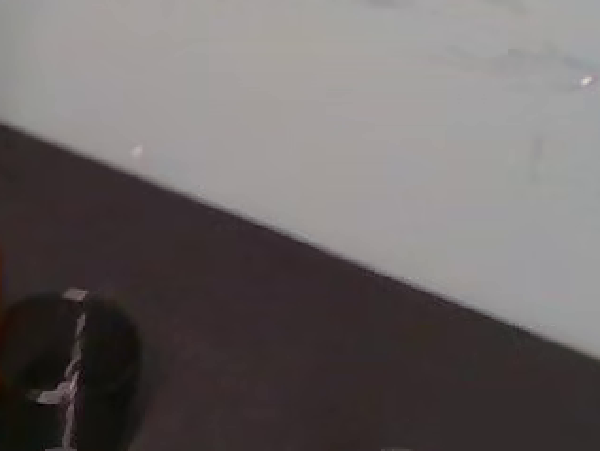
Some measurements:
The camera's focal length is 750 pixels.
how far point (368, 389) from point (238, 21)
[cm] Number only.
24
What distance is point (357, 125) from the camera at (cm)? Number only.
47
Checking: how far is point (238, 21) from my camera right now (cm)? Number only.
47
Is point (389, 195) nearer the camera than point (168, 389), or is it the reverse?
point (168, 389)
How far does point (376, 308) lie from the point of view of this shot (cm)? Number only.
47
